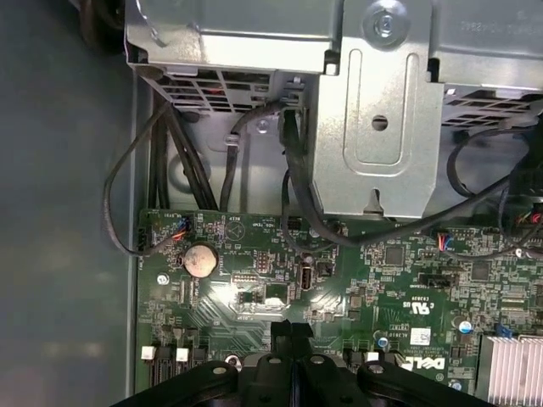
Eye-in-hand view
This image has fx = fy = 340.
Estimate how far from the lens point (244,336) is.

About 218 mm

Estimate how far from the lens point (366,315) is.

About 219 mm

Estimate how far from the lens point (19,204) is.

About 110 mm

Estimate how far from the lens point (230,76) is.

About 140 mm

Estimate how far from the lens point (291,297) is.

About 217 mm

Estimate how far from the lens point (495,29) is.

About 127 mm

